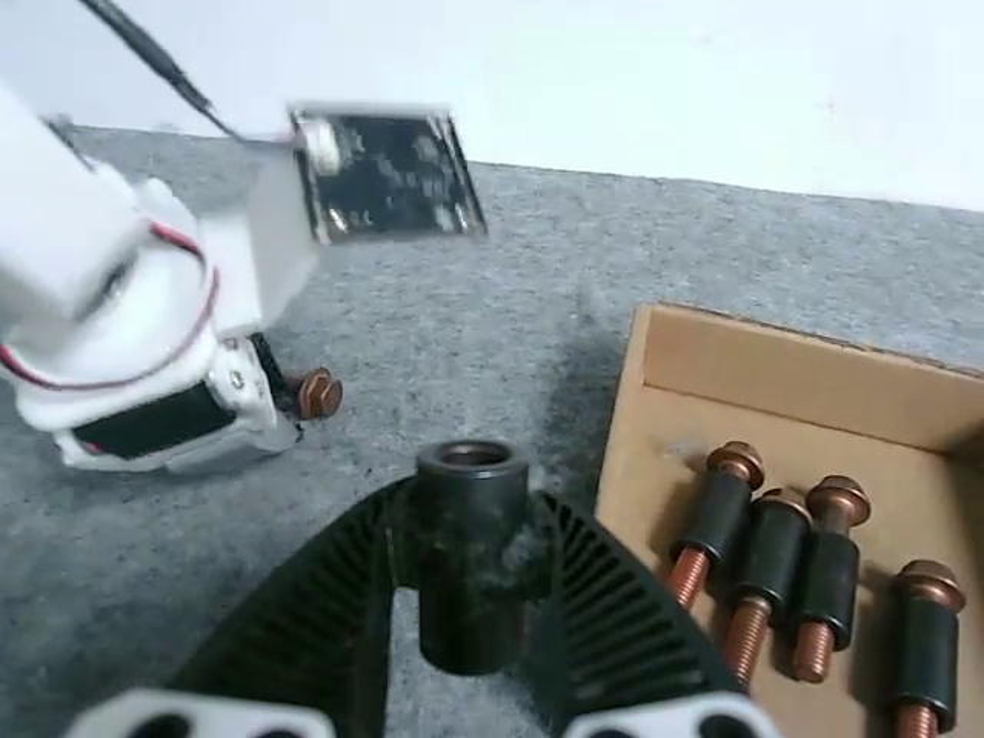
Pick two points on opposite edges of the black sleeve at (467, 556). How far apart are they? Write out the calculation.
Real size ~ 2.1 cm
Edges: (418, 560), (552, 551)
Apparent size = sqrt((552 - 418)**2 + (560 - 551)**2) = 134 px
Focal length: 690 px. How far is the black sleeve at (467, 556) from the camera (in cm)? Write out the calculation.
Distance from the camera = focal length * real size / apparent size = 690 * 2.1 / 134 = 10.8 cm
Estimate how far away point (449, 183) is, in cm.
15.9
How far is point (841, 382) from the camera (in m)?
0.266
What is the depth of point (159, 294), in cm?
16.1
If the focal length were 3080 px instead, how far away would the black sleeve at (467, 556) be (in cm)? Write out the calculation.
Distance from the camera = focal length * real size / apparent size = 3080 * 2.1 / 134 = 48.3 cm
